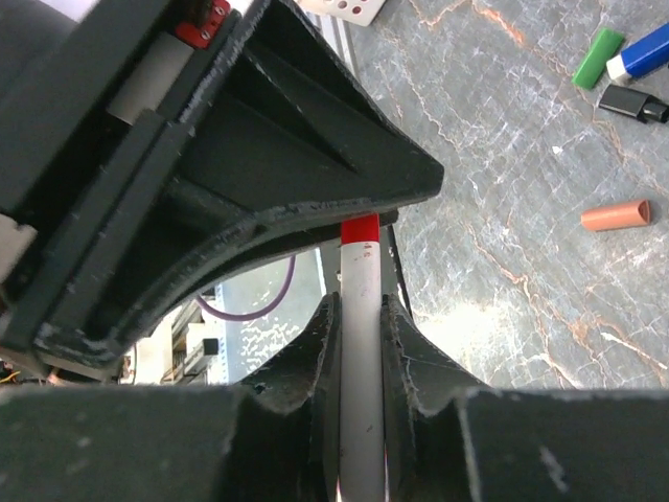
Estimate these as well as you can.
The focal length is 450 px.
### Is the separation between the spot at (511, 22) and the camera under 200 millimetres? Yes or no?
no

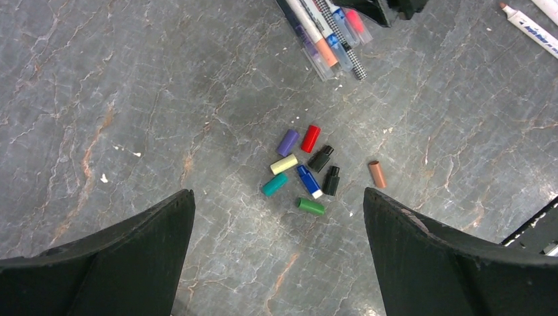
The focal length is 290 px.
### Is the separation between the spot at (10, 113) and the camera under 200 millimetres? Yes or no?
no

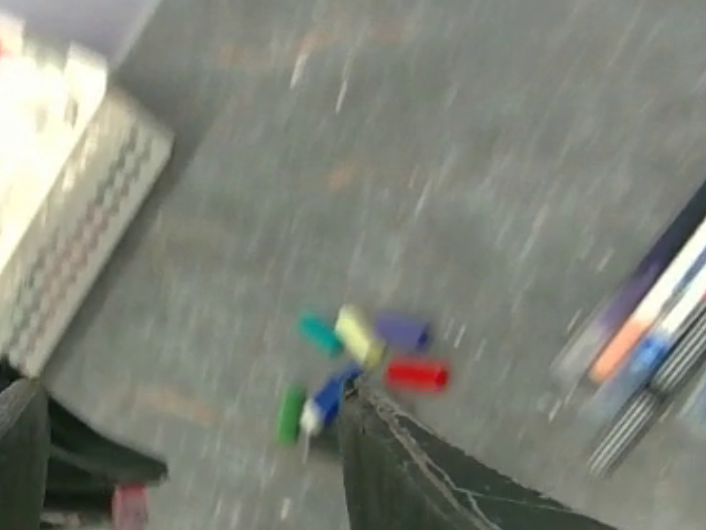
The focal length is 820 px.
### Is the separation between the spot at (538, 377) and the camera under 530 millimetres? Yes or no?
yes

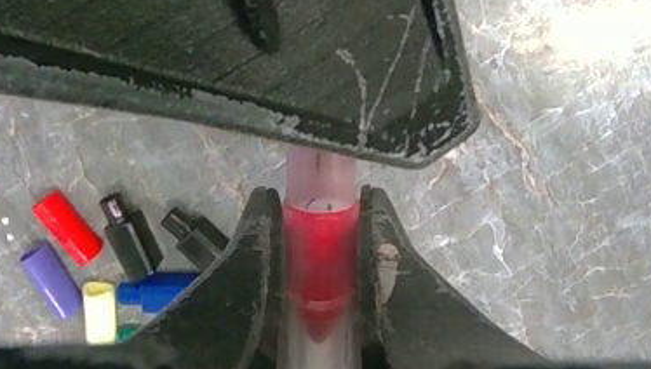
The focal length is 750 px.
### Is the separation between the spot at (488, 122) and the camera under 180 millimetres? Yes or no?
no

